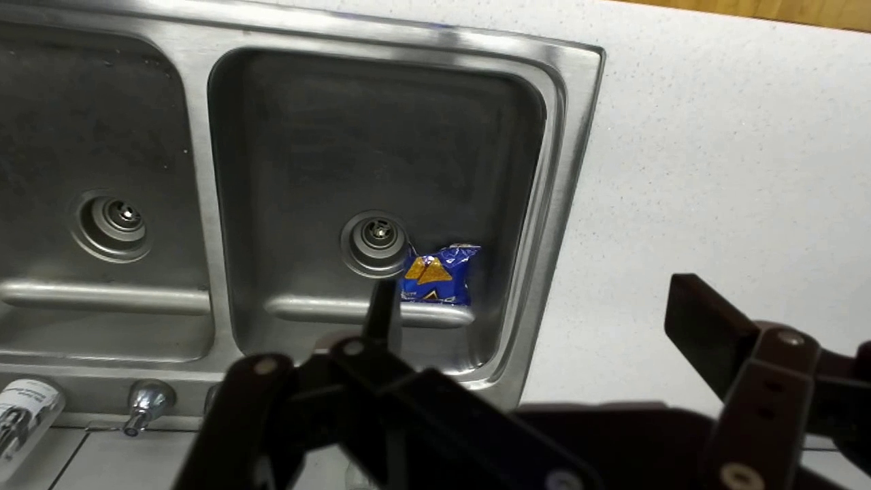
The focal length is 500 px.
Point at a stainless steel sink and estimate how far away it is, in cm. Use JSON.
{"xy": [196, 95], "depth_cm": 50.7}
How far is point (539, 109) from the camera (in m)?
0.550
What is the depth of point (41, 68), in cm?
60.0
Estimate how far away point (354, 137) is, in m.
0.666
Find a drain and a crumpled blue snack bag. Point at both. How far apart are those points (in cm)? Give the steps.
Drain: at (374, 243), depth ≈ 79.0 cm
Crumpled blue snack bag: at (446, 284), depth ≈ 71.2 cm
Difference across the image ≈ 12.7 cm
Depth difference = 79.0 - 71.2 = 7.8 cm
Straight-line distance = sqrt(difference across the image^2 + depth difference^2) = sqrt(12.7^2 + 7.8^2) = 14.9 cm
